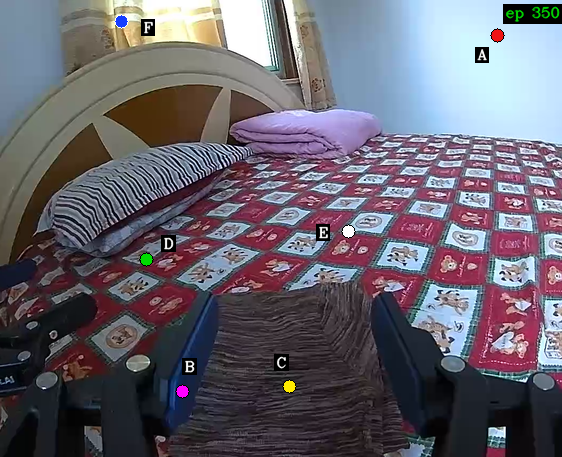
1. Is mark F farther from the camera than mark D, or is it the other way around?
mark F
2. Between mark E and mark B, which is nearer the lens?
mark B
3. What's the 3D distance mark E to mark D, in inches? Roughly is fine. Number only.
15
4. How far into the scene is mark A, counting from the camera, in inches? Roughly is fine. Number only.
52
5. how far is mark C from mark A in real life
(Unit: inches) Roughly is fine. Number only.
81
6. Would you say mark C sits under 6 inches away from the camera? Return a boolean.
false
